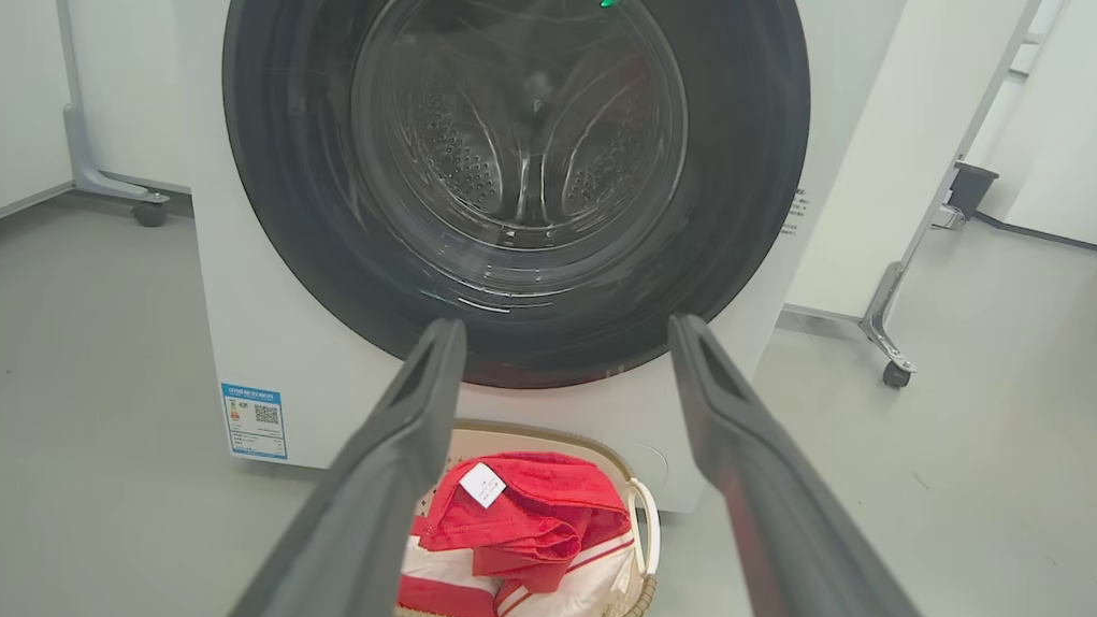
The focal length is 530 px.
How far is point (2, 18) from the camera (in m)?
0.811
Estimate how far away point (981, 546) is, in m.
0.870
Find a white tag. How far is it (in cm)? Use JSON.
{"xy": [482, 484], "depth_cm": 42.7}
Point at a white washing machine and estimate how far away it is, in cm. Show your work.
Position in the image: (525, 57)
Edge pixels: (192, 186), (830, 186)
Apparent span = 830 − 192 = 638 px
Actual span ≈ 61.8 cm
Depth = focal length × actual span ÷ apparent span = 530 × 61.8 ÷ 638 = 51.3 cm
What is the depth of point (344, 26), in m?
0.445
